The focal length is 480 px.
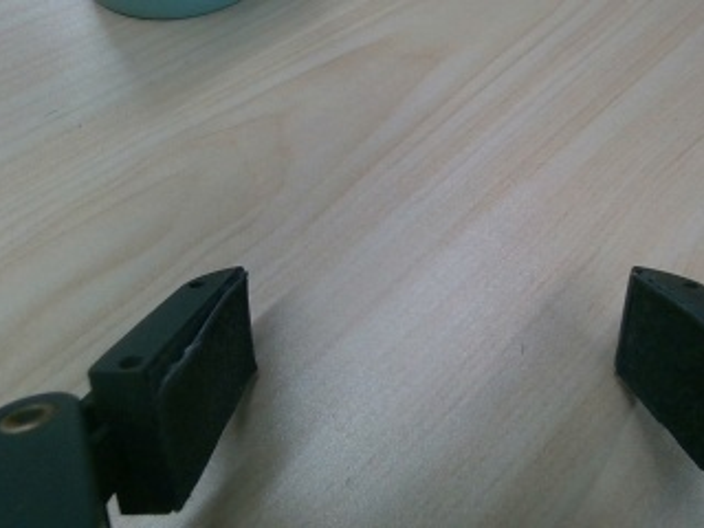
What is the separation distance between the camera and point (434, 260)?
0.378 feet

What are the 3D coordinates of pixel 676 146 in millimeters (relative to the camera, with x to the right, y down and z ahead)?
(92, -33, 127)

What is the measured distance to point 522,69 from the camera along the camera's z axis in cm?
14.6

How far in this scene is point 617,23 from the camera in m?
0.154

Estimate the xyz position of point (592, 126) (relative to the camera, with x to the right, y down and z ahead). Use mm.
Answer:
(70, -40, 133)

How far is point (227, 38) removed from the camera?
0.524 feet

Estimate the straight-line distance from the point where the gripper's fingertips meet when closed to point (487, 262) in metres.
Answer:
0.017

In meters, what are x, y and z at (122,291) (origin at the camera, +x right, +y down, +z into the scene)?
(-0.054, 0.007, 0.117)

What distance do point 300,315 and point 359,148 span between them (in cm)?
5.2

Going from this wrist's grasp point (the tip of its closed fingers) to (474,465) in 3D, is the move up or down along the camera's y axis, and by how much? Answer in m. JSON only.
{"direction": "down", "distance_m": 0.032}

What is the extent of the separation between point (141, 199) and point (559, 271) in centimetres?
10.8

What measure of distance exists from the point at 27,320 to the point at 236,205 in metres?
0.054

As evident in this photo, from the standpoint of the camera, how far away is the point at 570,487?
8.9 centimetres

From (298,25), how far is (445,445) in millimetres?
139

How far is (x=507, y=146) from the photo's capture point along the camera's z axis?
0.430ft

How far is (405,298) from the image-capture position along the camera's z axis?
0.364 ft

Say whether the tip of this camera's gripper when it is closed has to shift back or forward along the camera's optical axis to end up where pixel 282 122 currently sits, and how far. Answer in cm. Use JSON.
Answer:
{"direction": "forward", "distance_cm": 2.8}

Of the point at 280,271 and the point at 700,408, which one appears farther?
the point at 280,271

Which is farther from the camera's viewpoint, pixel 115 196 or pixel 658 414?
pixel 115 196

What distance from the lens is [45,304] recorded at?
0.382 feet

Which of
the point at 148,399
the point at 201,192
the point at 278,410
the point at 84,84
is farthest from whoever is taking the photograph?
the point at 84,84

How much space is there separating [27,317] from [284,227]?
6.2 centimetres

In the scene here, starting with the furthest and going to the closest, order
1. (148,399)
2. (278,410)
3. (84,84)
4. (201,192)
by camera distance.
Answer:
(84,84), (201,192), (278,410), (148,399)

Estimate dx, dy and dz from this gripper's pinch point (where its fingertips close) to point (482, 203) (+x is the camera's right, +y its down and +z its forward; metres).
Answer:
(0.016, -0.023, 0.010)

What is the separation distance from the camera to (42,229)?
0.127m

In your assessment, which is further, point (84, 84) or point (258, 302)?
point (84, 84)

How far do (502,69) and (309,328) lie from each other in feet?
0.333
